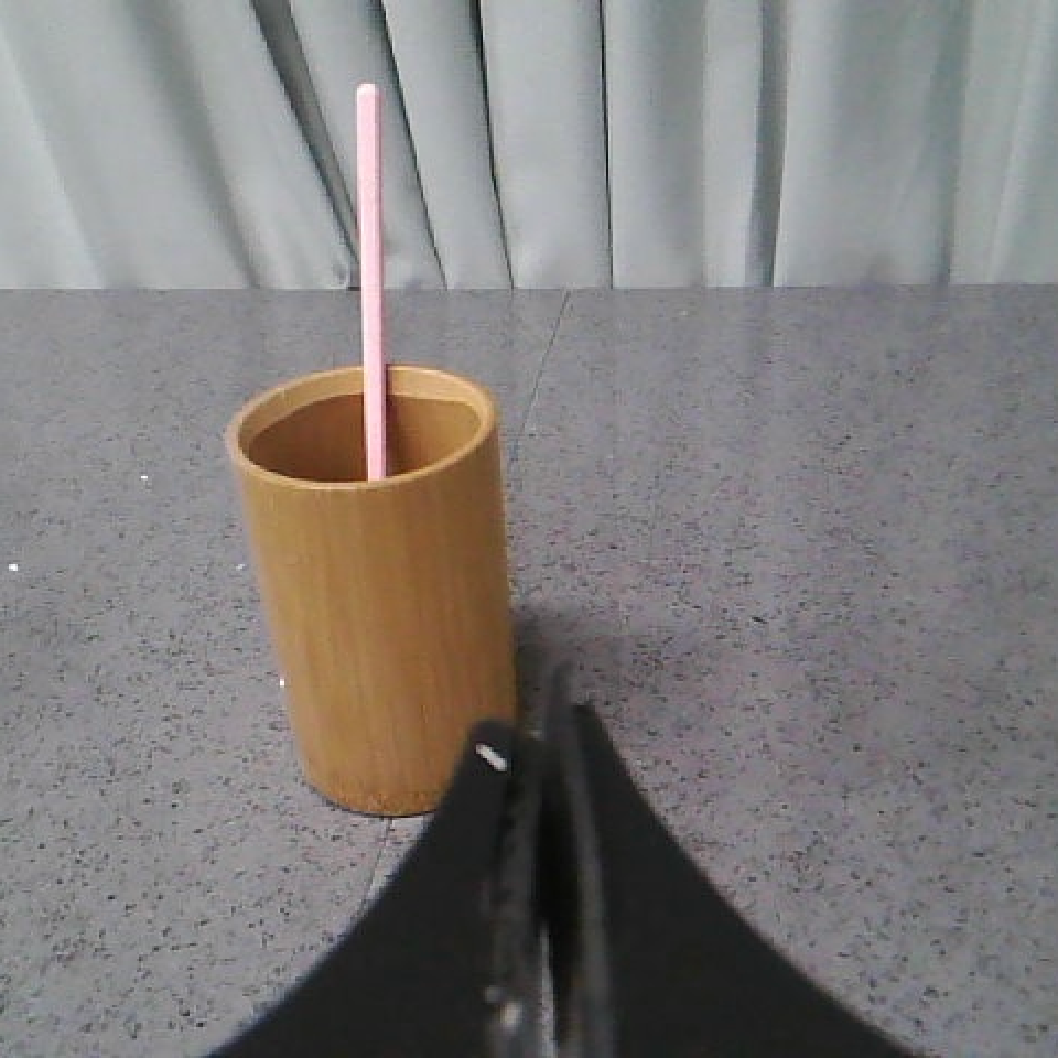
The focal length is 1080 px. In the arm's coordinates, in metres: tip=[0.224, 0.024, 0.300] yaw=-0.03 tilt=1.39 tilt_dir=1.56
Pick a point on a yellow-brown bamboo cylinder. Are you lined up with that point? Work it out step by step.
Yellow-brown bamboo cylinder: at (382, 605)
Spot straight below the gripper: below the image
Error right in the image ≈ -0.054 m
Error up in the image ≈ 0.169 m
Image right, in the arm's axes = (cos(yaw), sin(yaw)) = (cos(-0.03), sin(-0.03)) = (1.000, -0.030)
Image up, in the arm's axes = (-sin(yaw), cos(yaw)) = (0.030, 1.000)
Move = error right × image right + error up × image up = -0.054 × (1.000, -0.030) + 0.169 × (0.030, 1.000) = (-0.049, 0.171) m
Goal = tip + move = (0.224, 0.024) + (-0.049, 0.171) = (0.175, 0.195) m
Distance to move = √((-0.049)² + 0.171²) = 0.178 m
Lined up (within 0.02 m)? 0.178 ≥ 0.02, so no
